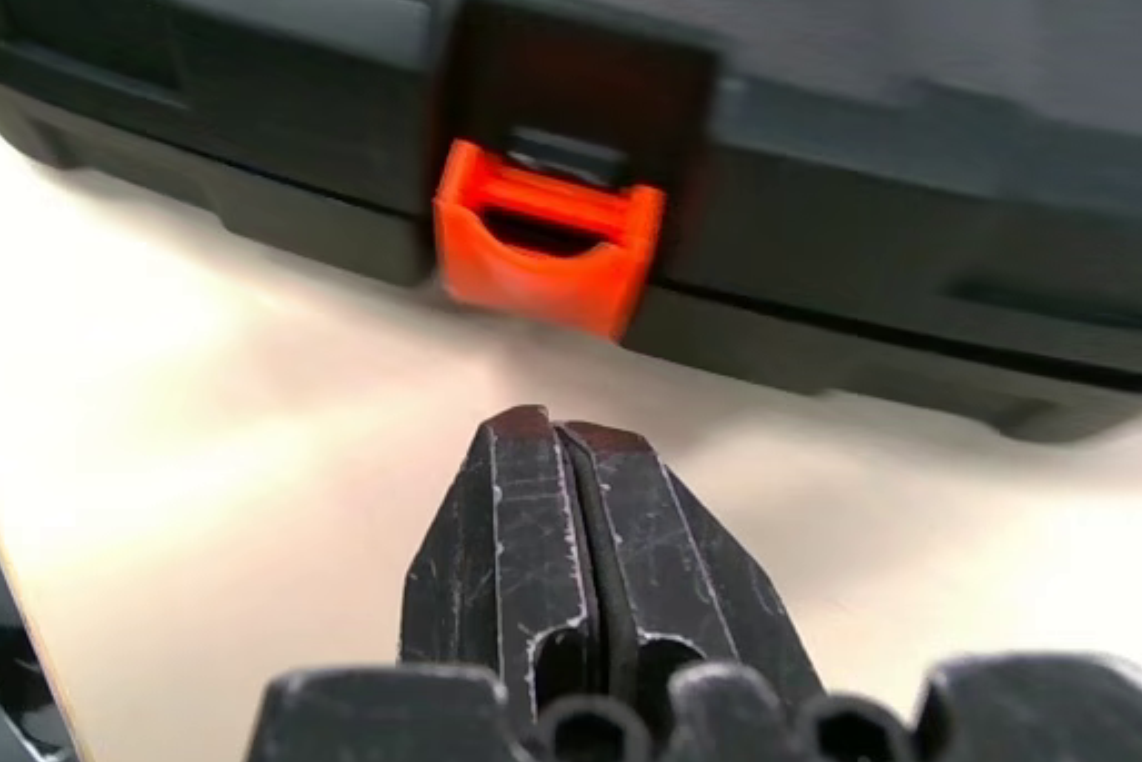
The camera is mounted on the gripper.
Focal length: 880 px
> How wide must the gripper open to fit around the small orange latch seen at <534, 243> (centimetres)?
2.0
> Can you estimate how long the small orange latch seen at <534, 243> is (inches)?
1.2
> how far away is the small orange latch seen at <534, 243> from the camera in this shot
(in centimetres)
12.8
